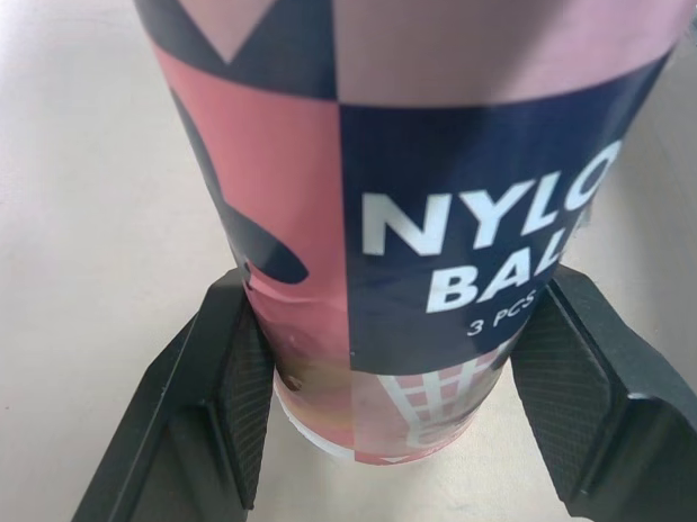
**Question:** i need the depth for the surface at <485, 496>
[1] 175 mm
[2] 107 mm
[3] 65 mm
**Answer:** 2

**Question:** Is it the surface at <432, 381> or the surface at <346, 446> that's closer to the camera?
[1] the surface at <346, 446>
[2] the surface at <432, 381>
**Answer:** 2

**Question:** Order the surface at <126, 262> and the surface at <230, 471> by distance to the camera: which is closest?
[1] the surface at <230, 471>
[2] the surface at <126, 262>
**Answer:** 1

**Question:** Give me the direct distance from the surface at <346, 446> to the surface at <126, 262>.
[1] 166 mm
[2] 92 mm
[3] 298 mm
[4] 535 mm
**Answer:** 2

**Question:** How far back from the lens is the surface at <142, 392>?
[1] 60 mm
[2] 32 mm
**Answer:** 1

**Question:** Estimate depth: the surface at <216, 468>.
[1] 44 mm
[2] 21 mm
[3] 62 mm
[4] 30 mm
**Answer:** 3

